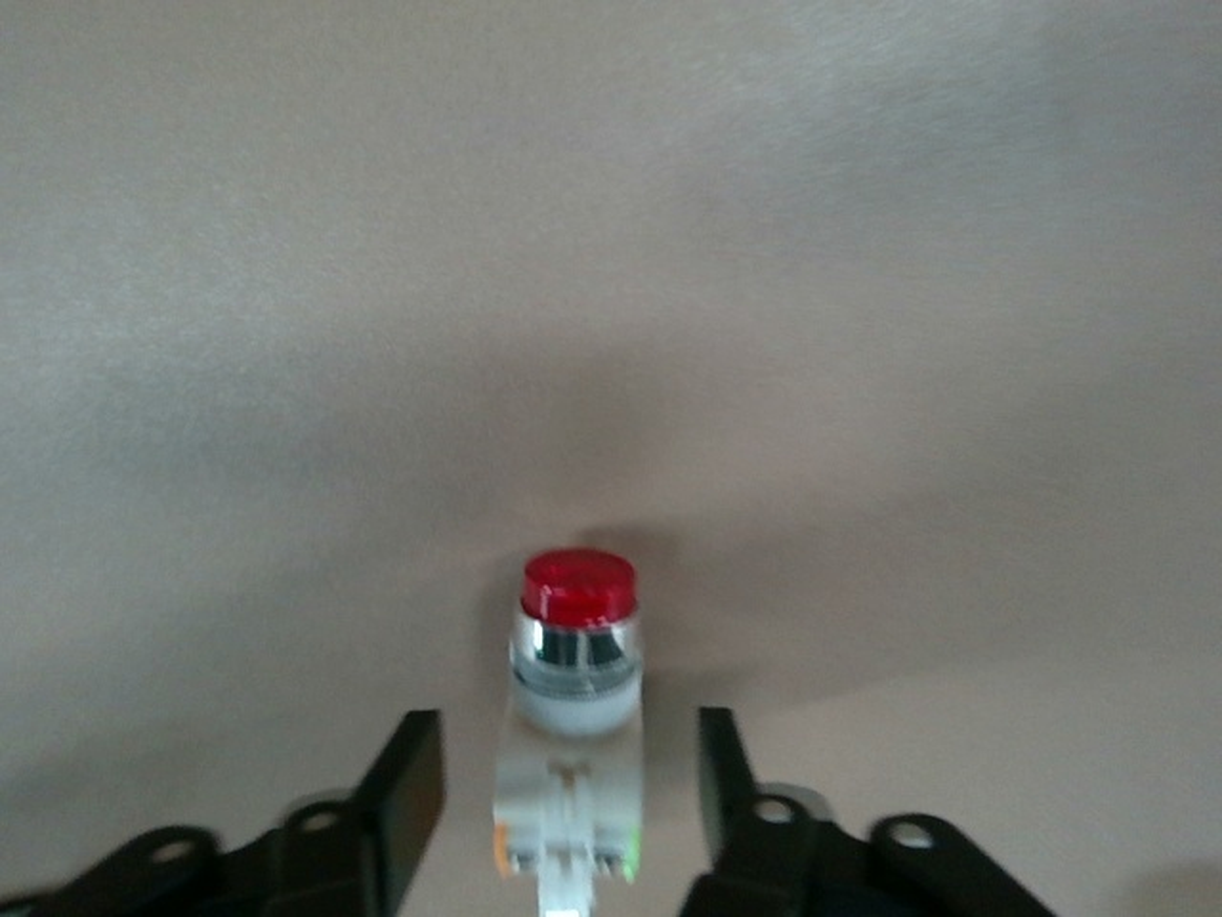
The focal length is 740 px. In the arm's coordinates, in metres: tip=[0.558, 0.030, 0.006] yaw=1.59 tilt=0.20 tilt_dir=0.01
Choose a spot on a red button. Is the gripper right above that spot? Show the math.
Red button: pixel (571, 688)
Going straight down, the gripper lands at: (570, 746)
Gap right in the picture ≈ 0.001 m
Gap up in the picture ≈ 0.023 m
Picture right, in the arm's axes = (cos(yaw), sin(yaw)) = (cos(1.59), sin(1.59)) = (-0.019, 1.000)
Picture up, in the arm's axes = (-sin(yaw), cos(yaw)) = (-1.000, -0.019)
Move = gap right * picture right + gap up * picture up = 0.001 * (-0.019, 1.000) + 0.023 * (-1.000, -0.019) = (-0.023, 0.001) m
Goal = tip + move = (0.558, 0.030) + (-0.023, 0.001) = (0.535, 0.031) m
Distance to move = sqrt((-0.023)^2 + 0.001^2) = 0.023 m
Lined up (within 0.02 m)? 0.023 >= 0.02, so no
